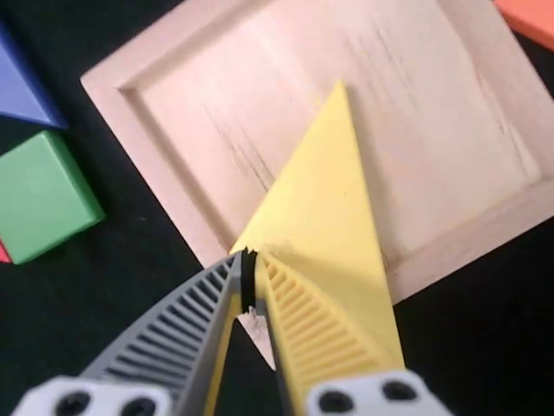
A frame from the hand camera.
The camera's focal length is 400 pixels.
**Question:** How much distance separates the camera from the yellow triangle located at (326, 208)?
A. 12.6 centimetres
B. 5.9 centimetres
**Answer:** A

**Question:** Kindly provide the distance between the spot at (182, 72) and the yellow triangle located at (326, 208).
A. 25.0 centimetres
B. 6.4 centimetres
C. 12.7 centimetres
**Answer:** B

**Question:** Is the spot at (264, 309) nearer to the camera than the spot at (228, 136), or the other way round?
A. the spot at (228, 136)
B. the spot at (264, 309)
**Answer:** B

**Question:** In three-dimensional space, how far apart are the spot at (264, 309) and the spot at (298, 346)?
A. 2.4 centimetres
B. 1.3 centimetres
C. 0.7 centimetres
D. 0.3 centimetres
**Answer:** A

**Question:** Which one is farther, camera-wise: the spot at (77, 383) or the spot at (451, 306)?
A. the spot at (451, 306)
B. the spot at (77, 383)
**Answer:** A

